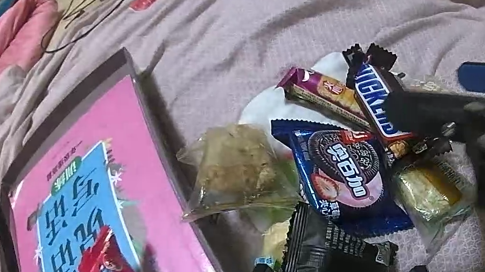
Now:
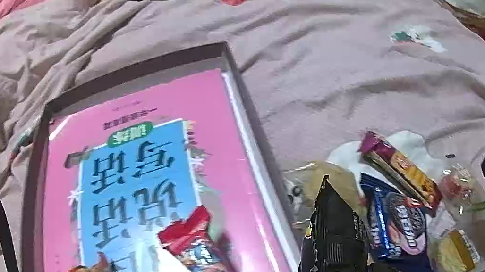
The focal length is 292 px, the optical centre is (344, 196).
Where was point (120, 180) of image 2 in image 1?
[64, 224]
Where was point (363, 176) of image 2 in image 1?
[275, 123]
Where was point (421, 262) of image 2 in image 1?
[387, 214]
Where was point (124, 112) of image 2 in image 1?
[59, 157]
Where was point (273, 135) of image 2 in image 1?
[183, 117]
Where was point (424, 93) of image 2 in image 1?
[354, 6]
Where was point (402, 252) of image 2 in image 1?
[343, 208]
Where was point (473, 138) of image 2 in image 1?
[434, 36]
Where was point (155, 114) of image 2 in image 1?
[81, 147]
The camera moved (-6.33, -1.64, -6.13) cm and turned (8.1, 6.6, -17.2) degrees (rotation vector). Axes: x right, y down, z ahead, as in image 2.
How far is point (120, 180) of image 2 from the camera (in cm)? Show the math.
Same point in image 1: (64, 224)
Lens distortion: too large to triangulate
Depth: about 19.2 cm
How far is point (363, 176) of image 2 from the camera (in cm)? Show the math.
Same point in image 1: (275, 123)
Lens distortion: small
Corrected for the turn = (275, 123) rotated by (-8.1, -6.6, 17.2) degrees = (260, 142)
Disparity in x = 260 - 363 = -103 px
Pixels from centre = 260 - 344 = -84 px
Depth = (focal length * move right - pixels from centre * move ahead) / disparity = (292 * (-6.33) - (-84) * (-6.13)) / (-103) = (-1848.36 - 514.92) / (-103) = -2363.28 / (-103) = 22.9 cm
